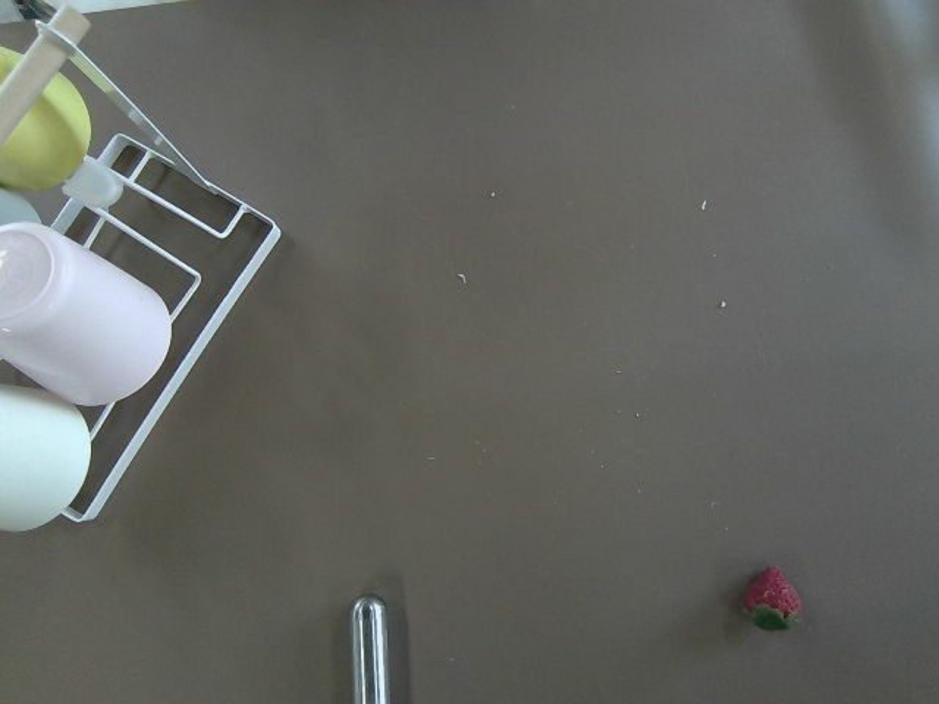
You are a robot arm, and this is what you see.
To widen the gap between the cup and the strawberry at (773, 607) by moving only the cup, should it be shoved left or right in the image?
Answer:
left
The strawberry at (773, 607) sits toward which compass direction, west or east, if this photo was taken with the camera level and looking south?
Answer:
west
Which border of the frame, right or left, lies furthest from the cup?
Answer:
right
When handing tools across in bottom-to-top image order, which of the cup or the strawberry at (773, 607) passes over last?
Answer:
the cup
